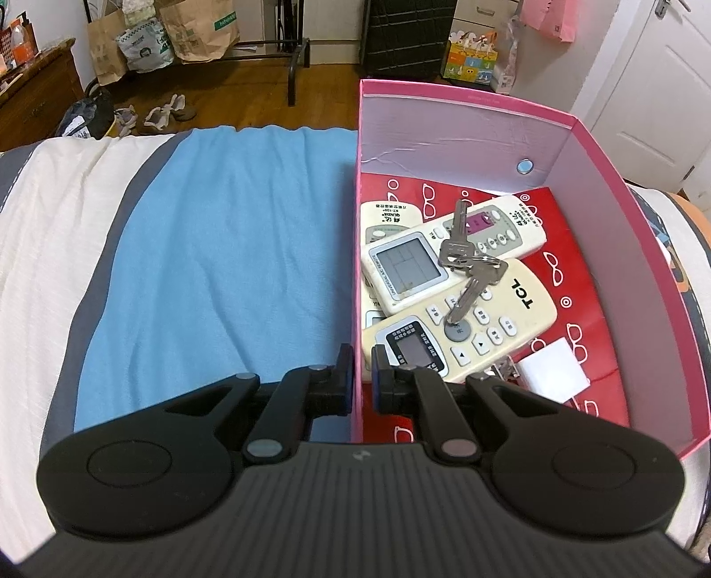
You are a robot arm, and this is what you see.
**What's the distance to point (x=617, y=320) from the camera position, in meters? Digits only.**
0.196

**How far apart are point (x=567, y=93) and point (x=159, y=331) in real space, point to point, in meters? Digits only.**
1.443

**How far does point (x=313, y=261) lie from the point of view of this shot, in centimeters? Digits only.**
25.5

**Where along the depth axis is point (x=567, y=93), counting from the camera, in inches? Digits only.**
38.1

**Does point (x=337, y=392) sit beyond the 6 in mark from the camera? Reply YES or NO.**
NO.

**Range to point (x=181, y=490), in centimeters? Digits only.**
4.4

